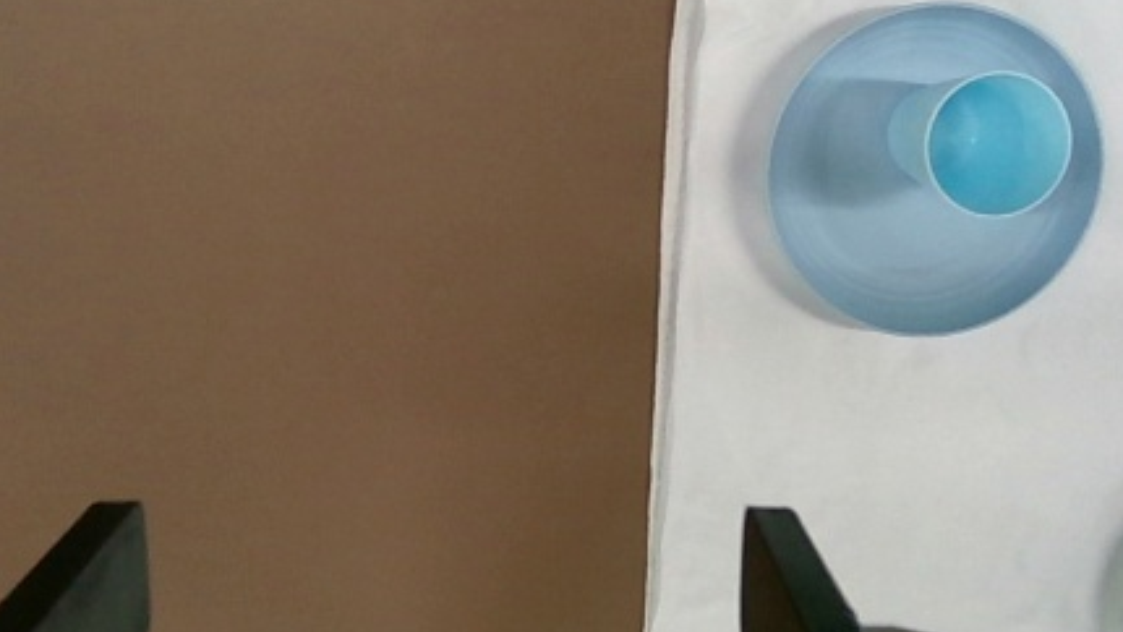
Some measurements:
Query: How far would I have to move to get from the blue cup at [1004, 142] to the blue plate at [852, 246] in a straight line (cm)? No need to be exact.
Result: That's roughly 10 cm.
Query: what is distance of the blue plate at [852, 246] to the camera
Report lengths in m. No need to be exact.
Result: It's roughly 0.61 m from the lens.
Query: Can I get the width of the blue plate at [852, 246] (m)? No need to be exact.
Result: Maybe 0.20 m.
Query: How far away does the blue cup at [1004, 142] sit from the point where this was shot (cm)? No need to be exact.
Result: Approximately 56 cm.
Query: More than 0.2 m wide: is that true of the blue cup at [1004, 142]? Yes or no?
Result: No.
